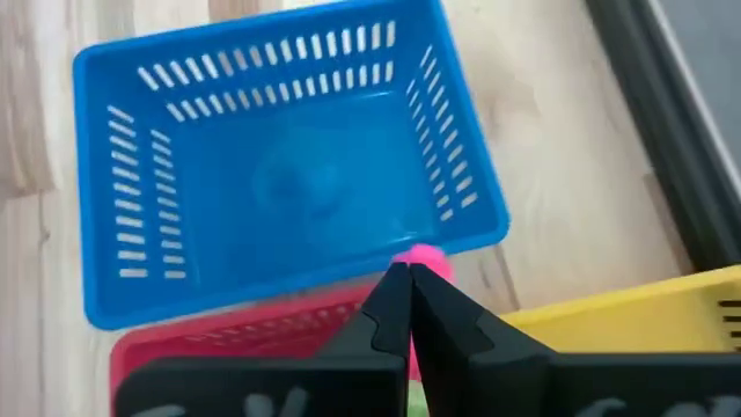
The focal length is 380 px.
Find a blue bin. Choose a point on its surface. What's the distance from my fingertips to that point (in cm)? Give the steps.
Where the fingertips would meet: pixel (408, 274), depth ≈ 10.9 cm
Blue bin: pixel (284, 156), depth ≈ 19.8 cm
Ahead = object depth - fingertip depth = 19.8 - 10.9 = 8.9 cm
Right of the fingertips ≈ -5.7 cm
Down from the fingertips ≈ -4.7 cm
Straight-line distance = √(ahead² + right² + down²) = √(8.9² + (-5.7)² + (-4.7)²) = 11.6 cm
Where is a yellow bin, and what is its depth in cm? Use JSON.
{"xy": [675, 314], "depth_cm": 18.0}
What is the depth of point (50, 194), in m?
0.20
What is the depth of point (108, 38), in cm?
21.7
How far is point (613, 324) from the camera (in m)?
0.18
